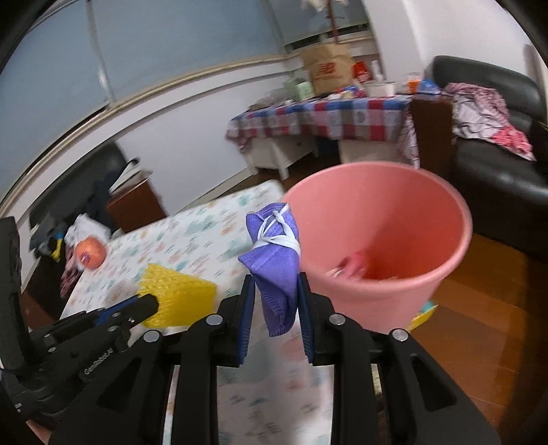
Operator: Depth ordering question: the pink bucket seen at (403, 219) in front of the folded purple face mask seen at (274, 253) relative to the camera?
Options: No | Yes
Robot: No
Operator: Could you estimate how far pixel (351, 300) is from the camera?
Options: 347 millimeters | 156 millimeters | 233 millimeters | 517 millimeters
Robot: 156 millimeters
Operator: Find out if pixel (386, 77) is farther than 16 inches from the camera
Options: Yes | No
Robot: Yes
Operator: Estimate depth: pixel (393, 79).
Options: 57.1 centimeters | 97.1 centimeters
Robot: 97.1 centimeters
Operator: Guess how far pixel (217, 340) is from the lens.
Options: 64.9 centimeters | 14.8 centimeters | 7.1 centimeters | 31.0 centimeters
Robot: 7.1 centimeters
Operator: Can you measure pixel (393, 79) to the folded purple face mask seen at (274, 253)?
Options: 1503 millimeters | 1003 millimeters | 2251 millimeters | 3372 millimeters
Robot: 1503 millimeters
